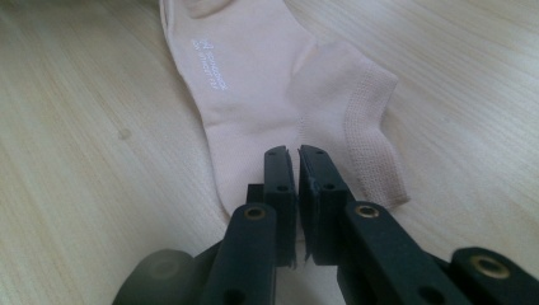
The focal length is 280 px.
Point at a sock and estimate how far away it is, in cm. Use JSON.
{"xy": [245, 52], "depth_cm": 15.2}
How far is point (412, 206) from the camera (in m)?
0.118
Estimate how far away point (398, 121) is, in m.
0.144
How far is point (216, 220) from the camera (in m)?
0.111
